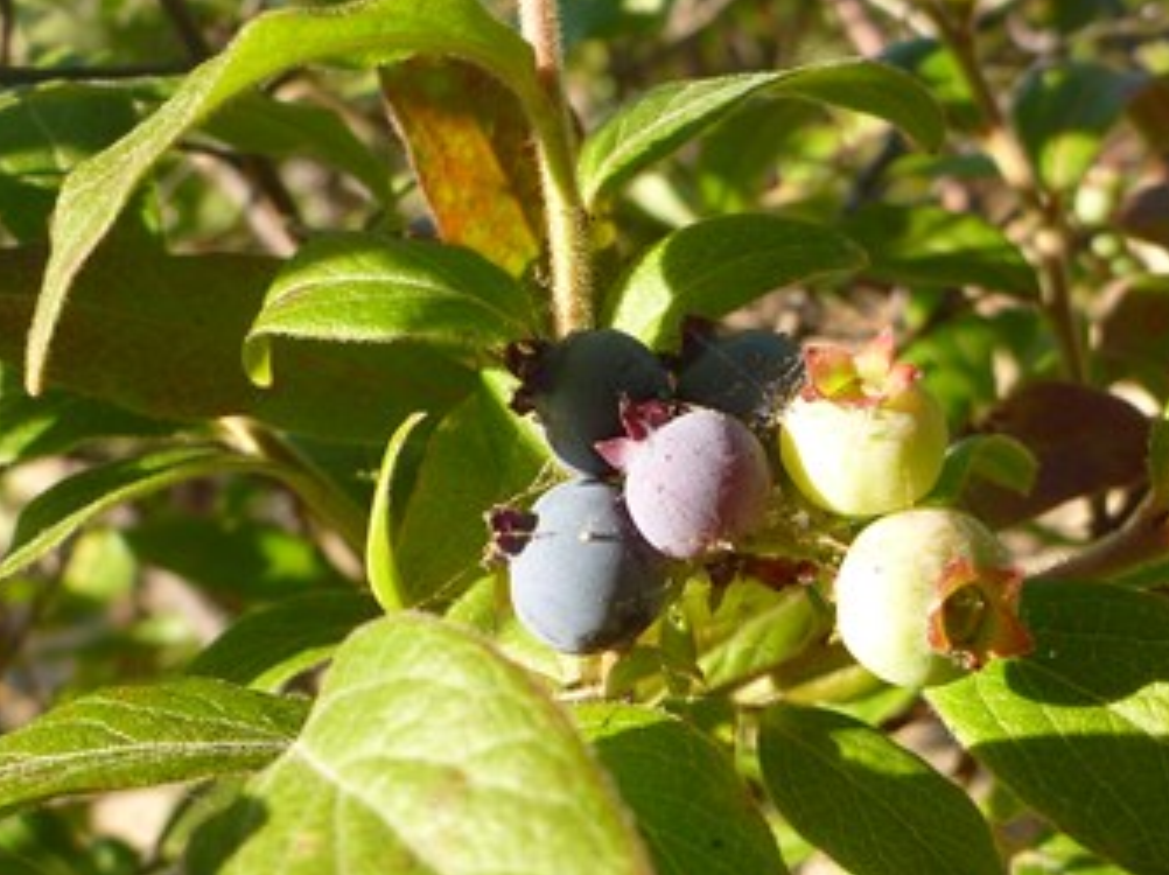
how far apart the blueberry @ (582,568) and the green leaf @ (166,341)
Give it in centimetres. 4 centimetres.
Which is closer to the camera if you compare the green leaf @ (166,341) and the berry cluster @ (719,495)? The berry cluster.
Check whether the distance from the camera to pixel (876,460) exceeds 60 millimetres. Yes.
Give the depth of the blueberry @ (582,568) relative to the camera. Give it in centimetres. 11 centimetres.
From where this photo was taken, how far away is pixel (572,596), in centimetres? 11 centimetres.
